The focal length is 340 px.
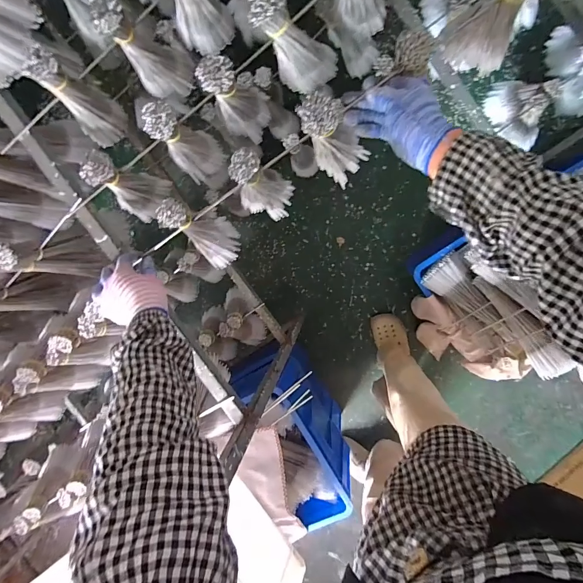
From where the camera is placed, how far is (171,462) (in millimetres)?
315

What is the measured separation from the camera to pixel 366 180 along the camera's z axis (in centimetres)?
114.9

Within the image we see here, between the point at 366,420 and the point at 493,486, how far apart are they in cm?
81.7

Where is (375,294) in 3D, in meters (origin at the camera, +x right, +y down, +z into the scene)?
(0.304, 0.009, 1.223)

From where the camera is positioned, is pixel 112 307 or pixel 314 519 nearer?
pixel 112 307

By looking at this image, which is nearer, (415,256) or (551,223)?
(551,223)

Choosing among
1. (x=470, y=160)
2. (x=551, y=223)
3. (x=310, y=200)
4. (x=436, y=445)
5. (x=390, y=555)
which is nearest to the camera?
(x=551, y=223)

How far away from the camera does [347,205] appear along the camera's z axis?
46.59 inches

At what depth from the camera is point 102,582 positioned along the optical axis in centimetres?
24.2

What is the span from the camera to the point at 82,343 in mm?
638

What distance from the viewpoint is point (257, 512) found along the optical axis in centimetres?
82.0

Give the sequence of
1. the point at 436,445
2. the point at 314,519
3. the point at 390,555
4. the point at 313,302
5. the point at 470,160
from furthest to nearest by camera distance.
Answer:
1. the point at 313,302
2. the point at 314,519
3. the point at 436,445
4. the point at 390,555
5. the point at 470,160

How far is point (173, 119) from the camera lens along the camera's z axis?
48.5cm

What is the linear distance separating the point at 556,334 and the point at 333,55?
512mm

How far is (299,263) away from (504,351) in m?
0.694

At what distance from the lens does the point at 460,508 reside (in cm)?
50.9

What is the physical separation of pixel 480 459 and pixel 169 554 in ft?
1.649

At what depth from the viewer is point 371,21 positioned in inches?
20.71

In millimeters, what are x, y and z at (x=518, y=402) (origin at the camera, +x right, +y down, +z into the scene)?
(784, 380, 1174)

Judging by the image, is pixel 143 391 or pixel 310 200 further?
pixel 310 200

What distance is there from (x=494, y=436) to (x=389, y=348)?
55.4cm

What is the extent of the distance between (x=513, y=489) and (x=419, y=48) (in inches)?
23.85

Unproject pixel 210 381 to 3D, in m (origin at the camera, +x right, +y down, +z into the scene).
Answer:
(-0.140, 0.154, 0.593)
